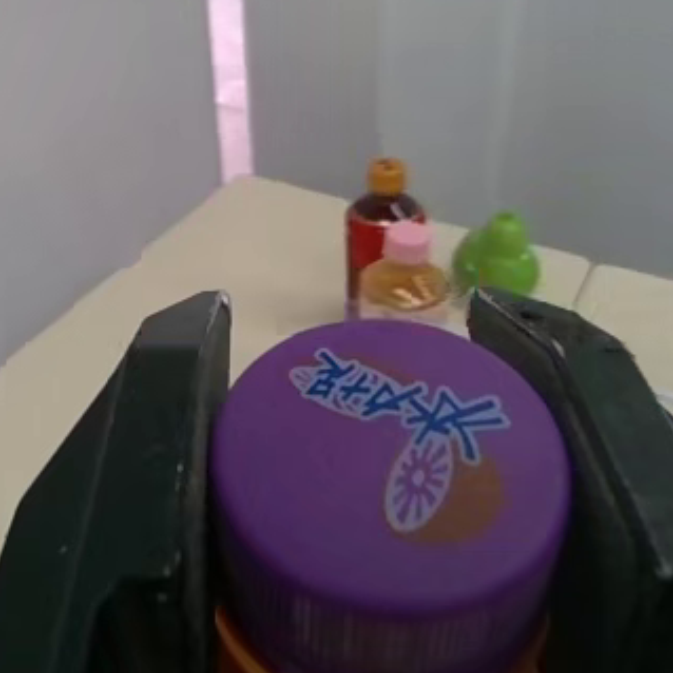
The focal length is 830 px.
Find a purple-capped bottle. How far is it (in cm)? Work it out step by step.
Pixel: (391, 477)
Edges: (220, 516), (566, 516)
Size in the image = 566 - 220 = 346 px
Real size ≈ 2.7 cm
Distance from the camera = focal length × real size / size in the image = 830 × 2.7 / 346 = 6.5 cm
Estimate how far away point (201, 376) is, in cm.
7.4
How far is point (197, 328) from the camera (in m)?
0.082
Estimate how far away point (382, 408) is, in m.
0.073
